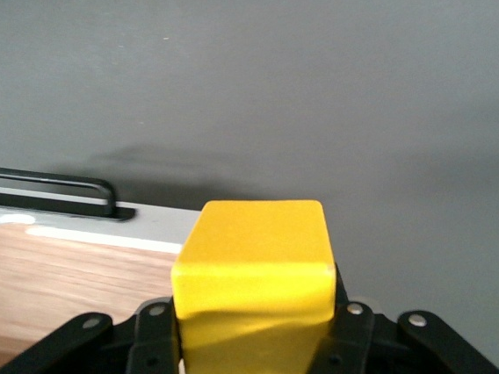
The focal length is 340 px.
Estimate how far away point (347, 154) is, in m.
0.437
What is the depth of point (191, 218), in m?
0.339
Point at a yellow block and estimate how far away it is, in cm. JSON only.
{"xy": [255, 273], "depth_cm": 9.7}
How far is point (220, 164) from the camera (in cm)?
45.0
